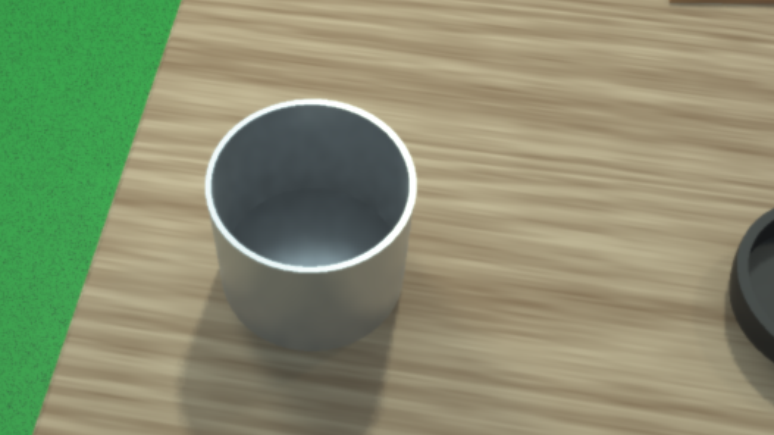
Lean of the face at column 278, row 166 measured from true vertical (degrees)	0°
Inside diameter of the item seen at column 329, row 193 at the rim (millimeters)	59 millimetres
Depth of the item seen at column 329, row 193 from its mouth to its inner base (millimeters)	45 millimetres
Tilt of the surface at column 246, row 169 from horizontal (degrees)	90°
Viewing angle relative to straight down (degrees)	34°
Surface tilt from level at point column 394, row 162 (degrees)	90°
